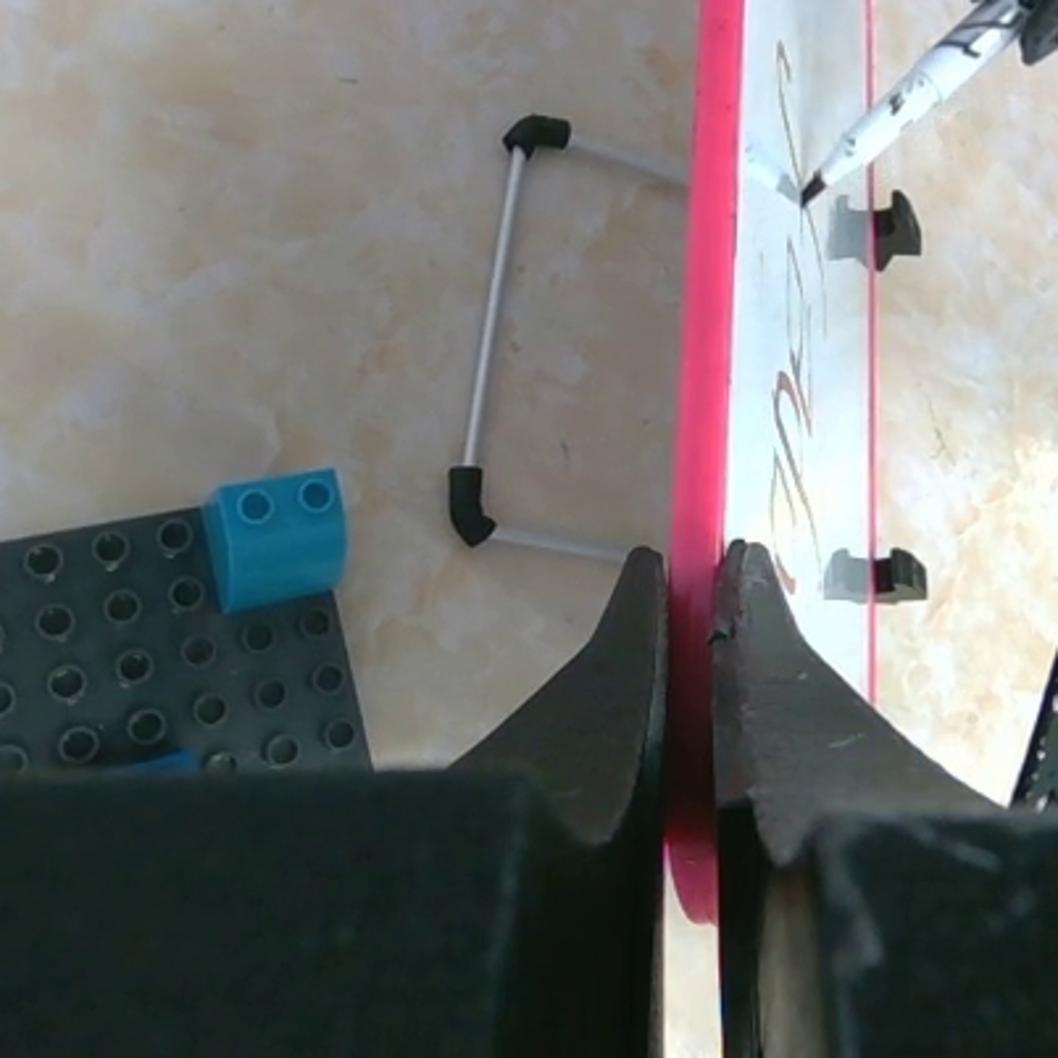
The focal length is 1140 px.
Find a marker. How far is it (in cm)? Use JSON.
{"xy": [980, 38], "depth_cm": 22.8}
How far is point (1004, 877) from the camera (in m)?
0.033
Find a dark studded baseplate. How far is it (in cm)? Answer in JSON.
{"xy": [43, 651], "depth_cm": 29.1}
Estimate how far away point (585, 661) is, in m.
0.105
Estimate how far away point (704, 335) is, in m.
0.148
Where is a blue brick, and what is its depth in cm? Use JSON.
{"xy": [275, 519], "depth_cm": 29.8}
